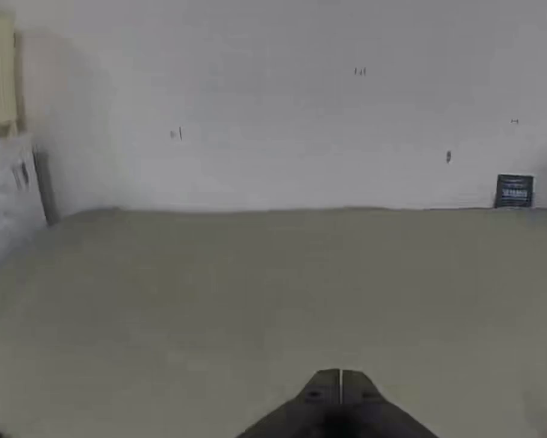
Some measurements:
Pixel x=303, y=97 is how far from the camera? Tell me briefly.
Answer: 110 cm, roughly.
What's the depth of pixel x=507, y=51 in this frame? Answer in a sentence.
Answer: That's 94 cm.
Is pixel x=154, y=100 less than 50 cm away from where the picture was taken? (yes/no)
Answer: No.
